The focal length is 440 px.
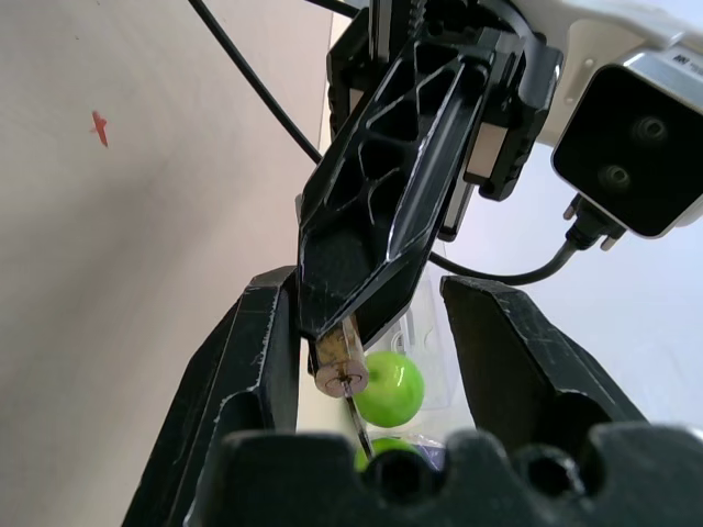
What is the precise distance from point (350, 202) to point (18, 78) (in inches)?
6.06

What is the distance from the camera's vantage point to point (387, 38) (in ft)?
0.364

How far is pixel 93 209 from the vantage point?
0.184 meters

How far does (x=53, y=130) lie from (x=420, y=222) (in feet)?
0.535

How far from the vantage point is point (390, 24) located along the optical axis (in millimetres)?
111

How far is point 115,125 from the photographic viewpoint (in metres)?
0.202

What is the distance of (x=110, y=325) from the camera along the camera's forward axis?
0.182 m

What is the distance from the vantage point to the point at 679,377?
516 mm

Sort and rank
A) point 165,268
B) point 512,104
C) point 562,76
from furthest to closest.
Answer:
point 165,268, point 562,76, point 512,104

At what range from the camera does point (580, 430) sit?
0.064 m

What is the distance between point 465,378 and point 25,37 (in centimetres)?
20.0

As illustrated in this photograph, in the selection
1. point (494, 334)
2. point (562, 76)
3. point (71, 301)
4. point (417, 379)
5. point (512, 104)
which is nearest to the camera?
point (494, 334)

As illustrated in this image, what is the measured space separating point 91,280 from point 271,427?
0.146m

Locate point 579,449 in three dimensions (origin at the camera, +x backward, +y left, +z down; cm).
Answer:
(-6.4, -3.5, 2.8)

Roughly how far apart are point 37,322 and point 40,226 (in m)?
0.036

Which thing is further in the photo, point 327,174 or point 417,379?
point 417,379

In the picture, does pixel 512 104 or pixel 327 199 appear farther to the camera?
pixel 512 104

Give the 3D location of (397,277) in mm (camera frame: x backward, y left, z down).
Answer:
(-109, -13, 4)

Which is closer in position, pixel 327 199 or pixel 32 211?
pixel 327 199

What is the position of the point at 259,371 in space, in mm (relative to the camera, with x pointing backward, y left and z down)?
(-66, 13, 17)

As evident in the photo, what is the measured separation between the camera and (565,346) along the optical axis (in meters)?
0.069

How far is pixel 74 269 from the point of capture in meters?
0.170

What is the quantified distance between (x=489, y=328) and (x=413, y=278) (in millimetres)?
32
